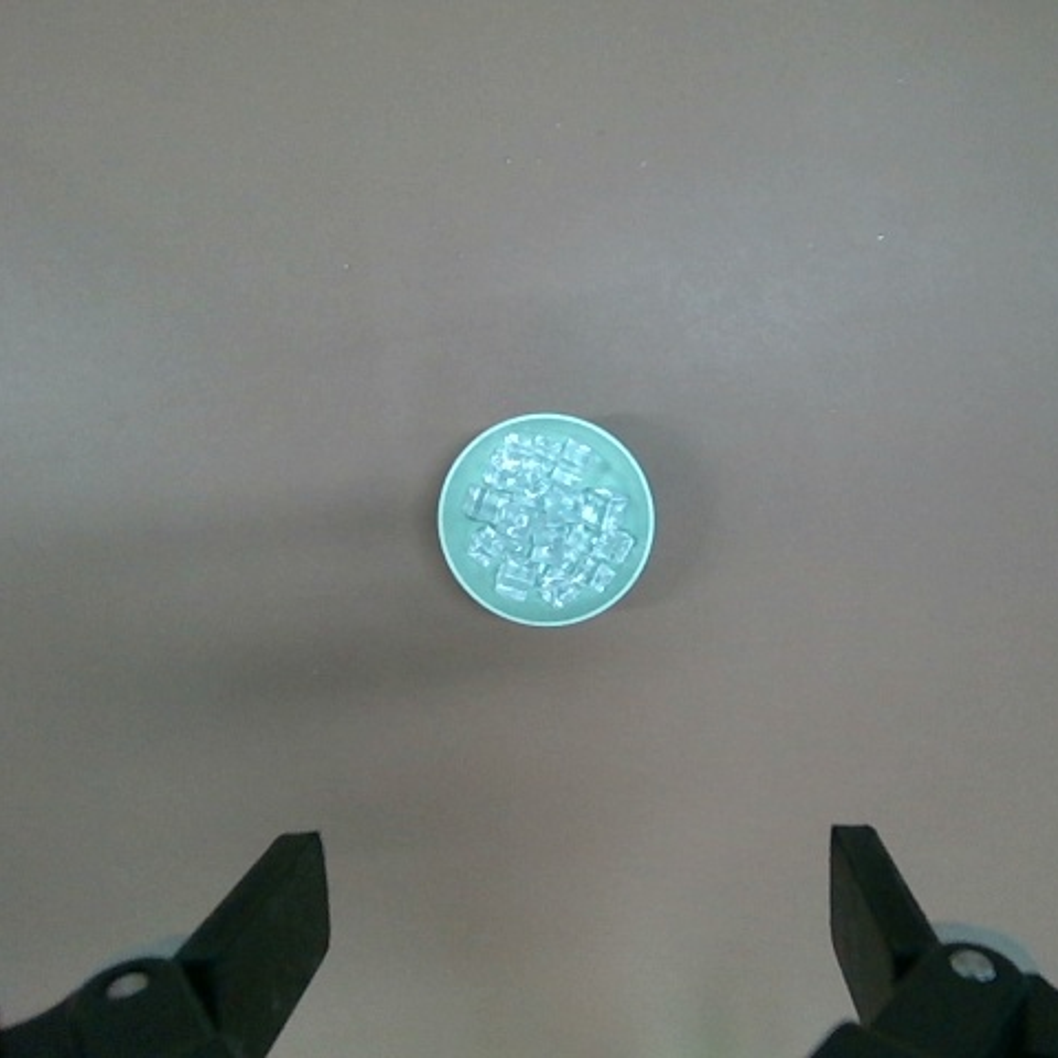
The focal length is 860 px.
The pale green bowl width?

Around 137 millimeters, I'd say.

Find the distance between the pale green bowl and the camera.

Depth: 559 millimeters.

